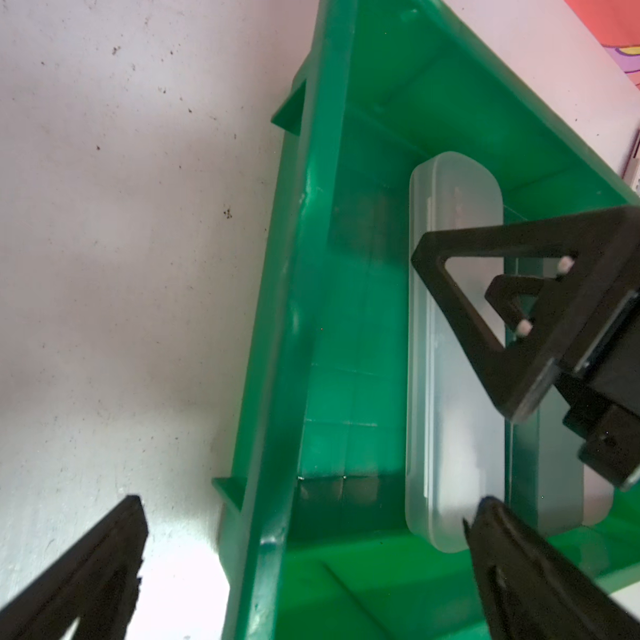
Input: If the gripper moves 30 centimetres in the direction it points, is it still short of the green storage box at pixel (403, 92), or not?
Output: no
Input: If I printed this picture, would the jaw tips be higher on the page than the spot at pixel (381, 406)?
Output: no
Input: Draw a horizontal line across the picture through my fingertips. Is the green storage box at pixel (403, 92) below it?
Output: no
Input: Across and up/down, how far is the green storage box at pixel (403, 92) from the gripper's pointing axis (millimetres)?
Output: right 50, up 101
